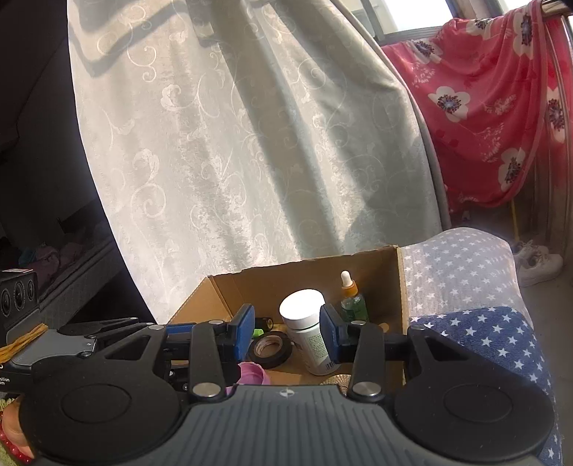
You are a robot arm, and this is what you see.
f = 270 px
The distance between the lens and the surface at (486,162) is 939 millimetres.
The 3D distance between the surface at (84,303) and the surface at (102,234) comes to 704 millimetres.
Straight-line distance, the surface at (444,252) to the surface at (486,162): 844 millimetres.
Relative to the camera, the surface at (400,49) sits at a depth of 1141 millimetres.
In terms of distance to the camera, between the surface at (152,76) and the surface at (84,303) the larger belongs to the surface at (84,303).
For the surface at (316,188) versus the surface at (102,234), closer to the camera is the surface at (316,188).
